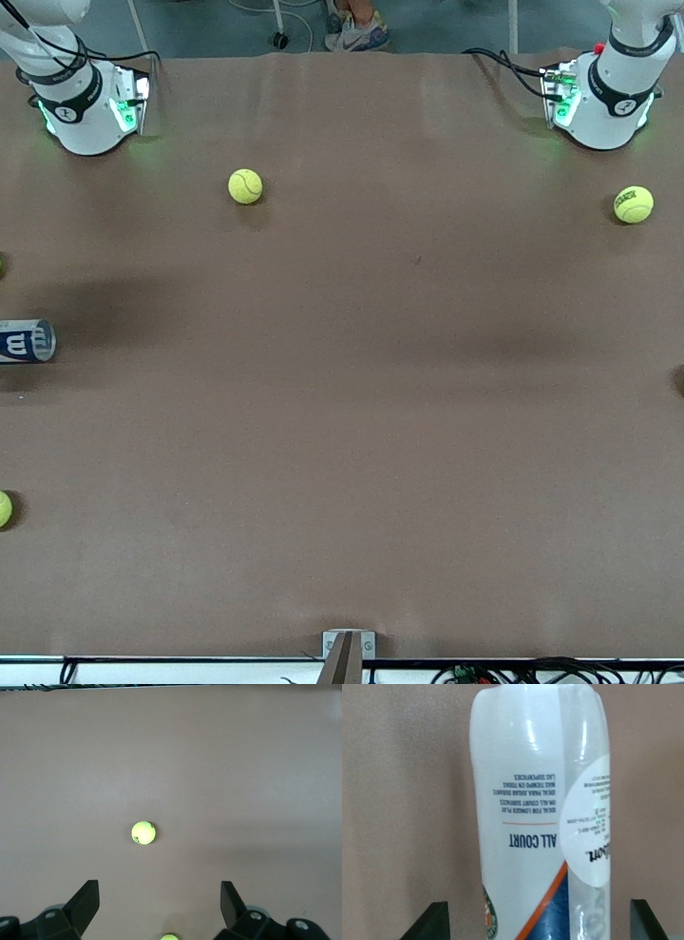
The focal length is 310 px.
Q1. Relative to my fingertips, how far to the side is the can at x=542, y=801?
A1. right 0.2 centimetres

